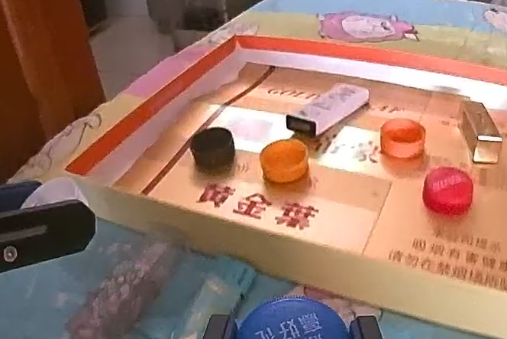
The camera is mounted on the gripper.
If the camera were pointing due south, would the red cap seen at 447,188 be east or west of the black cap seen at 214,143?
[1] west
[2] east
1
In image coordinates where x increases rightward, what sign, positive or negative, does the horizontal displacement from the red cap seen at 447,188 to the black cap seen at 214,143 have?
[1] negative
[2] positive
1
